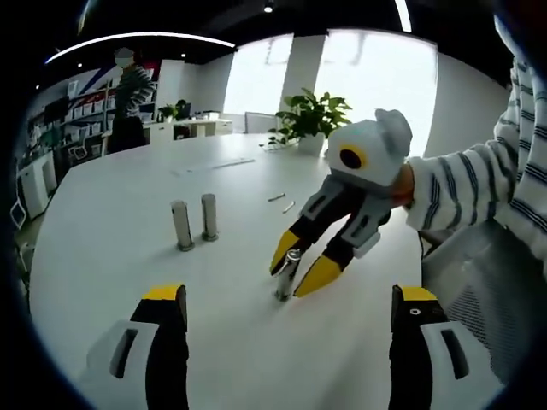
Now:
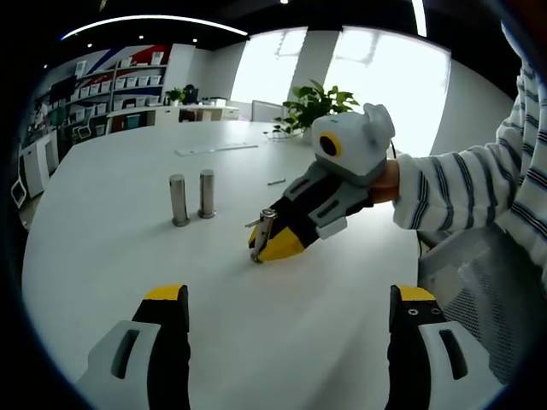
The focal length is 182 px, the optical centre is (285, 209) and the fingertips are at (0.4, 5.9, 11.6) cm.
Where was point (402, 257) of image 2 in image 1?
[404, 257]
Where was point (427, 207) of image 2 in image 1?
[438, 207]
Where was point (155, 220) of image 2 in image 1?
[158, 246]
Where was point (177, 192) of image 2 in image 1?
[180, 218]
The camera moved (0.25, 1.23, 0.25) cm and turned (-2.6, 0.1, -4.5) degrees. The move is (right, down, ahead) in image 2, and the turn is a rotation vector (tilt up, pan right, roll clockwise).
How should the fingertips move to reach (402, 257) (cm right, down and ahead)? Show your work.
In image 1: (404, 257)
Lens distortion: too large to triangulate
Estimated depth ≈ 26.3 cm
Right of the camera ≈ 20.6 cm
Down from the camera ≈ 8.4 cm
Offset = (right, down, depth) - fingertips = (20.6, 8.4, 26.3) - (0.4, 5.9, 11.6) = (20.2, 2.5, 14.7) cm
Between the fingers? no
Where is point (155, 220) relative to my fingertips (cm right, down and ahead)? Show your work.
In image 1: (158, 246)
Lens distortion: too large to triangulate
Estimated depth ≈ 20.1 cm
Right of the camera ≈ -17.8 cm
Down from the camera ≈ 1.5 cm
Offset = (right, down, depth) - fingertips = (-17.8, 1.5, 20.1) - (0.4, 5.9, 11.6) = (-18.2, -4.4, 8.5) cm
Between the fingers? no
